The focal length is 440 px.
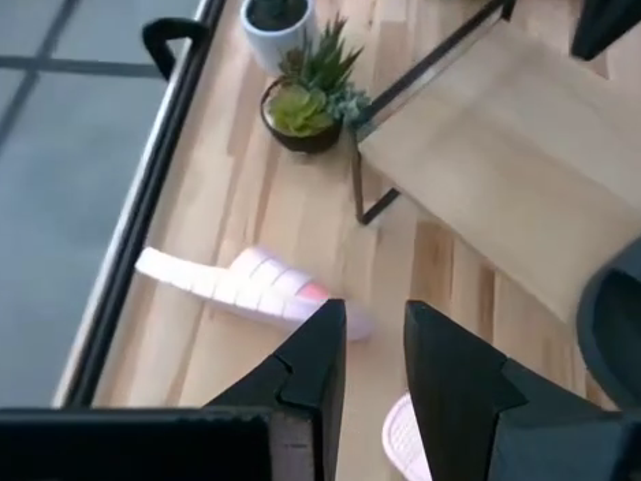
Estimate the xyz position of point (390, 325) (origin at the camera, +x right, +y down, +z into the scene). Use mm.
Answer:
(74, 91, 466)

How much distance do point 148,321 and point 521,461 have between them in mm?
510

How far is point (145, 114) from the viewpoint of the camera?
1.811 meters

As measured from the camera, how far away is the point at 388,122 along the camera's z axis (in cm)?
38.2

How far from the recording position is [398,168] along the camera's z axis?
0.363 meters

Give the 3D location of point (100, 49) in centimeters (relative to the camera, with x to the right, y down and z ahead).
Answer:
(-96.8, -84.1, 199.6)

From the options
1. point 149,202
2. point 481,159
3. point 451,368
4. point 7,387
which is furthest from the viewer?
point 7,387

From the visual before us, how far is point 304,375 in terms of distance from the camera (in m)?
0.068

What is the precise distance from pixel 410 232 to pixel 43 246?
1578 mm

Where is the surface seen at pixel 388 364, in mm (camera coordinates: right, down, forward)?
(71, 127, 451)

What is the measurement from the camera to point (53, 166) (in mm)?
1771

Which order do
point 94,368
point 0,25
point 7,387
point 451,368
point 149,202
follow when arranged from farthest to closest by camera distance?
1. point 0,25
2. point 7,387
3. point 149,202
4. point 94,368
5. point 451,368

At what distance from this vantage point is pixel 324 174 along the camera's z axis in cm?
55.0

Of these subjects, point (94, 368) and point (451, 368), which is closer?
point (451, 368)

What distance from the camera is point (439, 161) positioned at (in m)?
0.361

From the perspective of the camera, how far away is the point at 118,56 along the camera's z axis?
6.452 feet

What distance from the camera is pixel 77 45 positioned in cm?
202.8

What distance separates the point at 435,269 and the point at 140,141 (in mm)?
1577

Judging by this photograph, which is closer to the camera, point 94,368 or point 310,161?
point 94,368

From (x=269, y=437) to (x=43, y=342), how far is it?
5.721 feet

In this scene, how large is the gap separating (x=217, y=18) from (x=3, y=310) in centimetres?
140.0

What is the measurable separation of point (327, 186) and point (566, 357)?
0.321 m

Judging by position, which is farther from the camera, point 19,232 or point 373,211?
point 19,232
